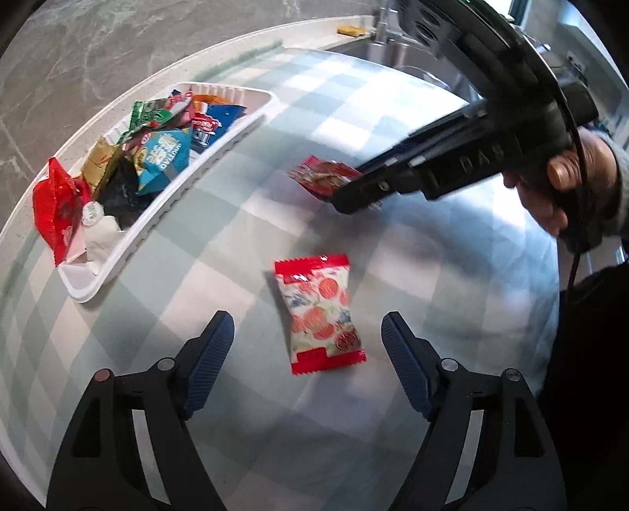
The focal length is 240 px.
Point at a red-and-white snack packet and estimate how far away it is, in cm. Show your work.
Pixel: (319, 315)
Endpoints: (309, 256), (330, 369)
Span in the image = √((330 − 309)² + (369 − 256)²) = 115 px
True span ≈ 6.9 cm
Distance from the camera = focal length × true span ÷ span in the image = 240 × 6.9 ÷ 115 = 14.4 cm
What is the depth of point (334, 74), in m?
0.323
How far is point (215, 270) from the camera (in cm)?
16.0
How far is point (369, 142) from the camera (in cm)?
23.4
